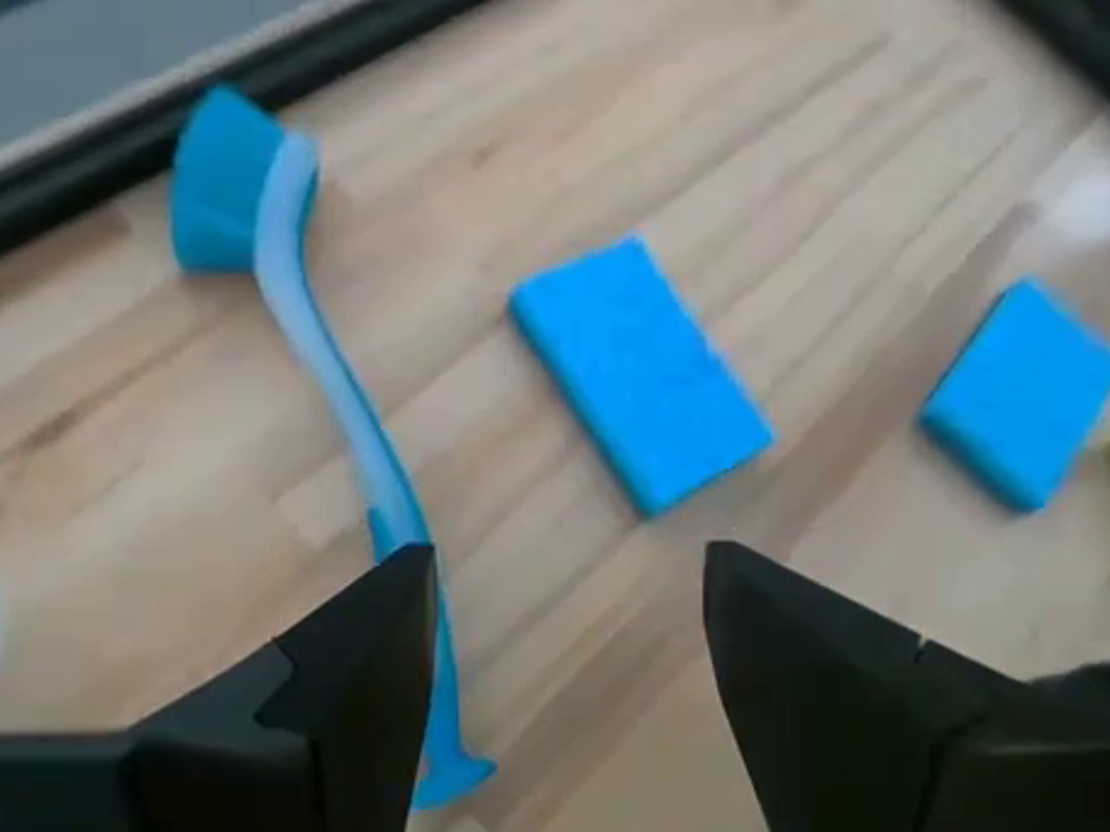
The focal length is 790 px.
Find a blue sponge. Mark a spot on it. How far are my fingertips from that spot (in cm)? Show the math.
Where the fingertips would meet: at (577, 584), depth ≈ 11.0 cm
Blue sponge: at (674, 423), depth ≈ 30.4 cm
Forward = object depth − fingertip depth = 30.4 − 11.0 = 19.4 cm
Right of the fingertips ≈ 5.5 cm
Down from the fingertips ≈ -2.8 cm
Straight-line distance = √(forward² + right² + down²) = √(19.4² + 5.5² + (-2.8)²) = 20.4 cm
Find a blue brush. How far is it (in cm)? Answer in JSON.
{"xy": [245, 167], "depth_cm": 28.3}
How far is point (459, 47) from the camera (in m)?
0.366
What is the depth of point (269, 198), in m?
0.282
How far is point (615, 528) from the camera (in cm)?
29.9
